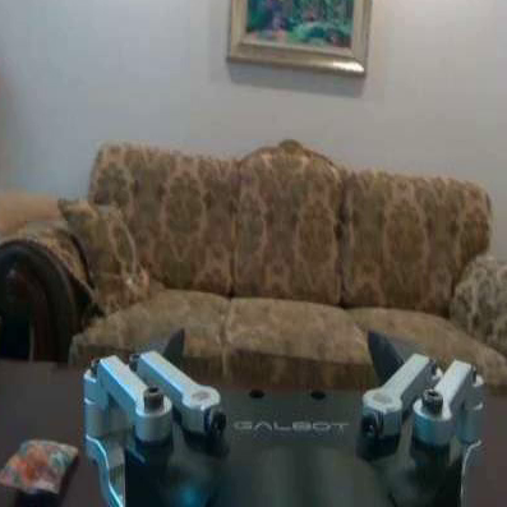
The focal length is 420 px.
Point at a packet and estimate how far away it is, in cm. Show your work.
Pixel: (38, 464)
Endpoints: (12, 456), (63, 474)
Apparent span = √((63 - 12)² + (474 - 456)²) = 54 px
Actual span ≈ 8.3 cm
Depth = focal length · actual span / apparent span = 420 · 8.3 / 54 = 64.6 cm
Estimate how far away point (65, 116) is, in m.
2.305
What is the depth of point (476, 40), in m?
2.318
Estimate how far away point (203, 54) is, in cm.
231.1
